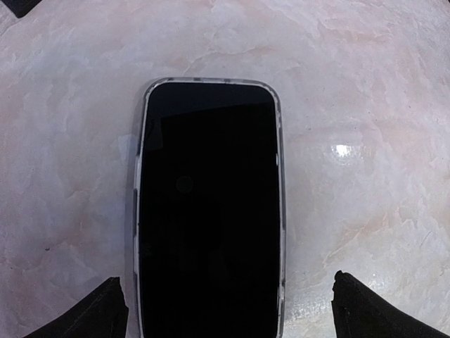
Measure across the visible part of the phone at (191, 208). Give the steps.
True size ≈ 7.5 cm
Edges: (136, 208), (284, 208)
Size in pixels = 284 - 136 = 148 px
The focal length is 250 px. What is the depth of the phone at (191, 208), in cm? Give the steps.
Distance = focal length * true size / size in pixels = 250 * 7.5 / 148 = 12.7 cm
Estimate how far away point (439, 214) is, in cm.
14.1
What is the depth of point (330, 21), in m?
0.160
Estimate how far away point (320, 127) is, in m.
0.142
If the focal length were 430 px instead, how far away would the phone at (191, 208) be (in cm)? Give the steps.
Distance = focal length * true size / size in pixels = 430 * 7.5 / 148 = 21.8 cm
